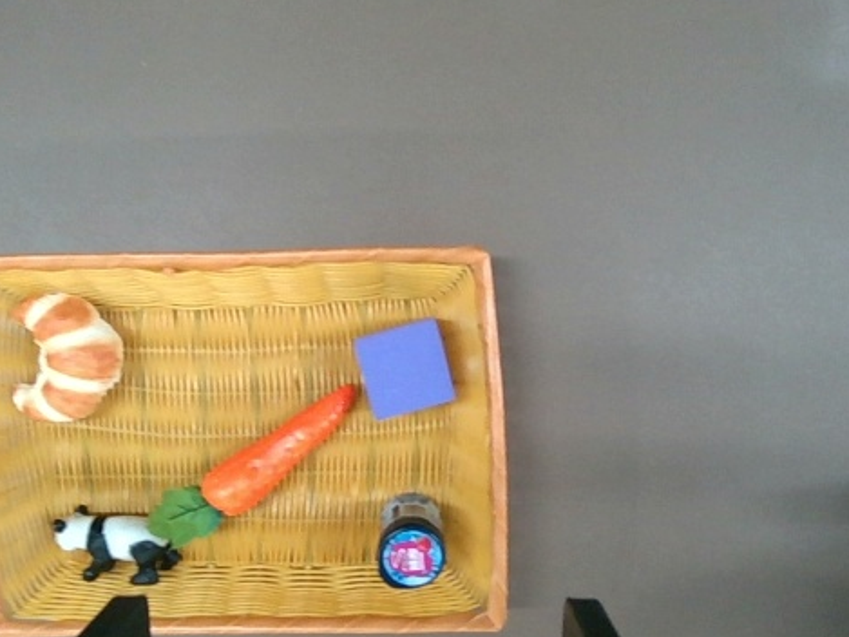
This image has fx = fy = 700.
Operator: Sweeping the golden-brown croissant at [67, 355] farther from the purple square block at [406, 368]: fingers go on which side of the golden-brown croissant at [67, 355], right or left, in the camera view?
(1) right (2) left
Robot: 1
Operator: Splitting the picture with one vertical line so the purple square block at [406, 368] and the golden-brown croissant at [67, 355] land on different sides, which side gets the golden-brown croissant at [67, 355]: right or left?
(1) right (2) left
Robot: 2
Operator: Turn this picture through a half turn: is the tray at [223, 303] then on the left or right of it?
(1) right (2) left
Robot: 1
